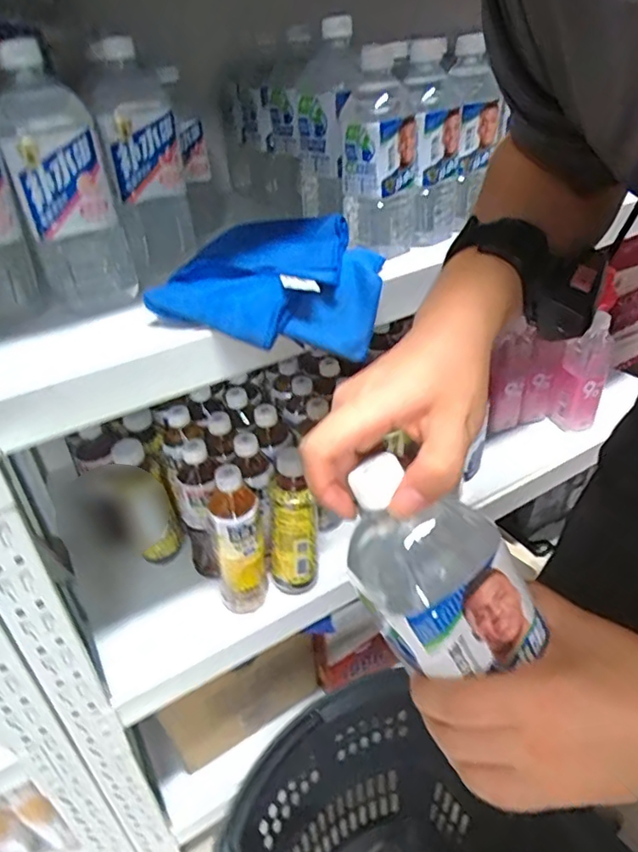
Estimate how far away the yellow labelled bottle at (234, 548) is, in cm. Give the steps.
Edge pixels: (226, 463), (250, 612)
Real span ≈ 19.1 cm
Span in pixels = √((250 − 226)² + (612 − 463)²) = 151 px
Focal length ≈ 550 px
Distance = focal length × real span / span in pixels = 550 × 19.1 / 151 = 69.6 cm
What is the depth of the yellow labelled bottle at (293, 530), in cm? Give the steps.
Edge pixels: (293, 446), (295, 595)
Real span ≈ 19.2 cm
Span in pixels = √((295 − 293)² + (595 − 446)²) = 149 px
Distance = focal length × real span / span in pixels = 550 × 19.2 / 149 = 70.9 cm
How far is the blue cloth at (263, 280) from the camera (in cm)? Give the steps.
Edge pixels: (143, 295), (374, 327)
Real span ≈ 23.1 cm
Span in pixels = √((374 − 143)² + (327 − 295)²) = 233 px
Distance = focal length × real span / span in pixels = 550 × 23.1 / 233 = 54.5 cm
